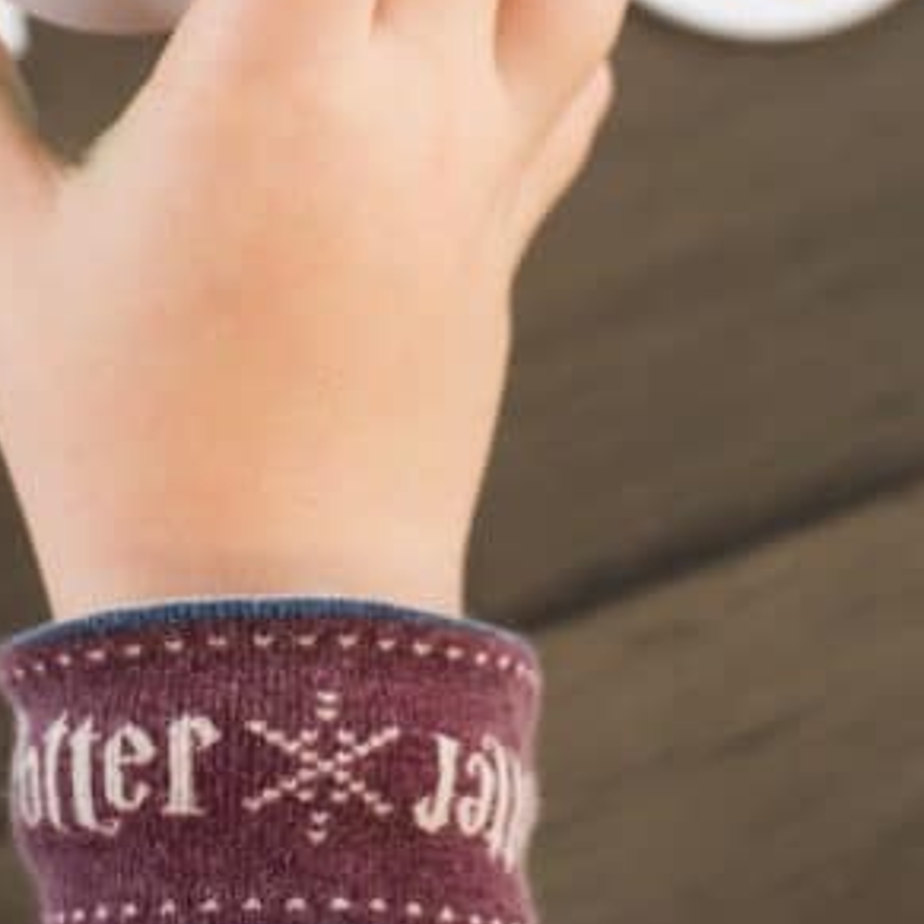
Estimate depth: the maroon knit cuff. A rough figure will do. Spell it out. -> Fifty-one centimetres.
